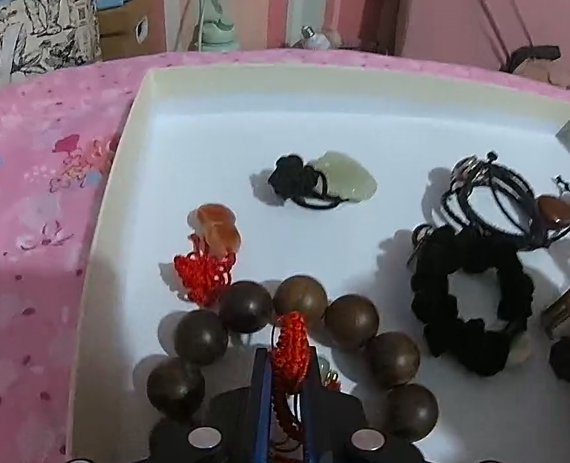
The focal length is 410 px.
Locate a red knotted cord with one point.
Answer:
(291, 348)

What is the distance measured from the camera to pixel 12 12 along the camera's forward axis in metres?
0.399

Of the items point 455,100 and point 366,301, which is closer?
point 366,301

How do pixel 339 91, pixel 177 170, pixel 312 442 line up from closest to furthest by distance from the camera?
pixel 312 442, pixel 177 170, pixel 339 91

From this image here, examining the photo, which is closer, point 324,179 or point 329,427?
point 329,427

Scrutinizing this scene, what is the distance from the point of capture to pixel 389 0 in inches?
32.44

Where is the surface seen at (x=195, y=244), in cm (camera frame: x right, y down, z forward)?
(-3.7, 0.5, 16.5)

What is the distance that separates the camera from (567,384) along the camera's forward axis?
0.133 metres

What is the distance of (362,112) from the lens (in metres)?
0.250

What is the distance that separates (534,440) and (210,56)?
318mm

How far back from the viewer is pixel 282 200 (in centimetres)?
19.1

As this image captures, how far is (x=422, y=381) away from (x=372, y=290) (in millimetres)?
43

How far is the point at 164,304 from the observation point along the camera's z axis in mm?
148

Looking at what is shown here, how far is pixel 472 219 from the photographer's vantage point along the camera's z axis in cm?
16.9

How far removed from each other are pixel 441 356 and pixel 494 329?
0.031 metres

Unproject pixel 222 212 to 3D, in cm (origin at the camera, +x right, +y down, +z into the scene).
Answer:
(-2.7, -0.8, 17.3)

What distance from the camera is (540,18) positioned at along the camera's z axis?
787 mm

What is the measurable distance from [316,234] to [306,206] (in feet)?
0.055
